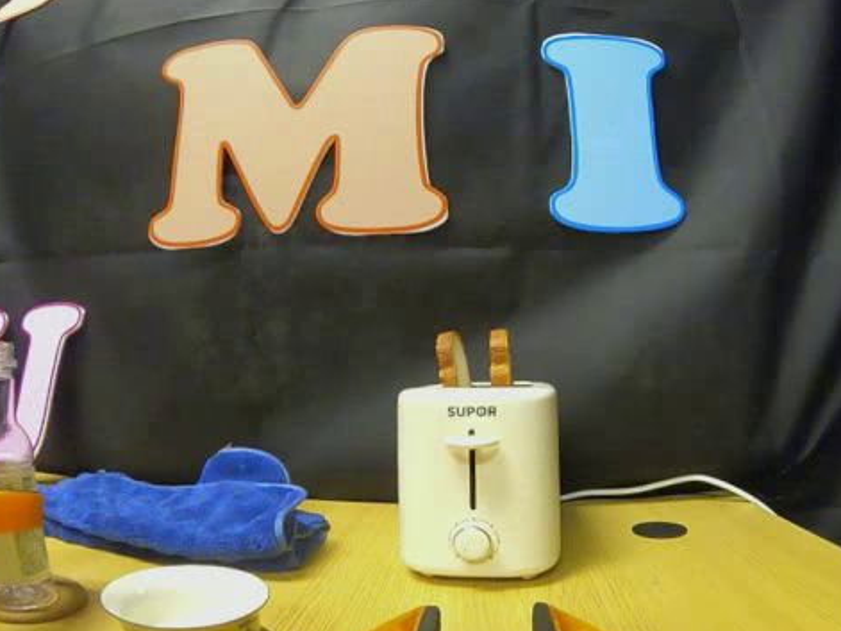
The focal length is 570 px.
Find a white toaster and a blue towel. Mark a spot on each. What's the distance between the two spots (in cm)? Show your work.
White toaster: pixel (479, 472), depth ≈ 43.1 cm
Blue towel: pixel (225, 522), depth ≈ 44.6 cm
Offset in the image plane ≈ 23.3 cm
Depth offset = 44.6 - 43.1 = 1.5 cm
Straight-line distance = √(offset in the image plane² + depth offset²) = √(23.3² + 1.5²) = 23.3 cm
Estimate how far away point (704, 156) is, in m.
0.669
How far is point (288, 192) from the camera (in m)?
0.662
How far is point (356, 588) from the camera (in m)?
0.421
